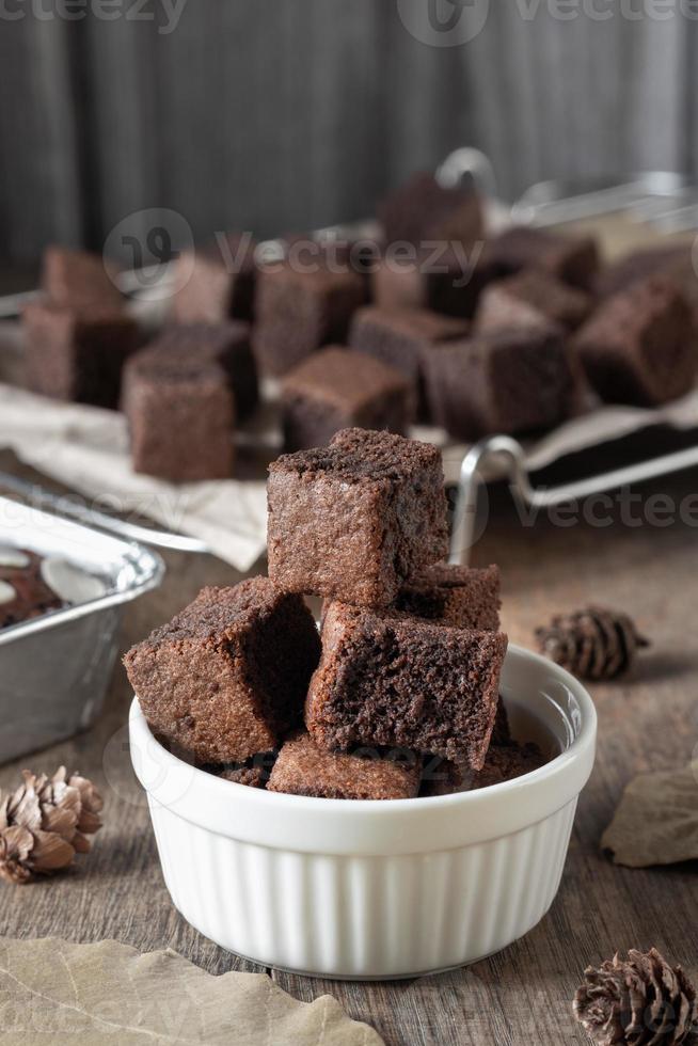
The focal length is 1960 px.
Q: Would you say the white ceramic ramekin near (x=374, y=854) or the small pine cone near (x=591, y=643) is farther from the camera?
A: That would be the small pine cone.
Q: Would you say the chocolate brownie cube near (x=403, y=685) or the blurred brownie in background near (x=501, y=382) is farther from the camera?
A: That would be the blurred brownie in background.
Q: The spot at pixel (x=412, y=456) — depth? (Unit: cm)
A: Looks like 38.5 cm.
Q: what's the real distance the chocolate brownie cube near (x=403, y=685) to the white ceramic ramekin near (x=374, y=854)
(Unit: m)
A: Looks like 0.032 m.
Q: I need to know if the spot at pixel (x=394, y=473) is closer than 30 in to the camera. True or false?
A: True.
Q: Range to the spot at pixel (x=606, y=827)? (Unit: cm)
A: Roughly 43.4 cm.
